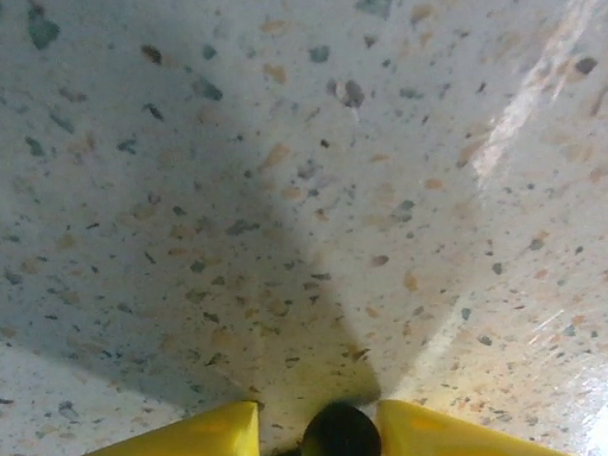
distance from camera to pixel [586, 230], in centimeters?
6.7

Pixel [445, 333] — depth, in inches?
3.1

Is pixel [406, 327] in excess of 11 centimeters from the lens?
No

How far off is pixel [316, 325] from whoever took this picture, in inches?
3.0

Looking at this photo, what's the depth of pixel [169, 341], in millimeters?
79

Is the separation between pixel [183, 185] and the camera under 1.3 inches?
No

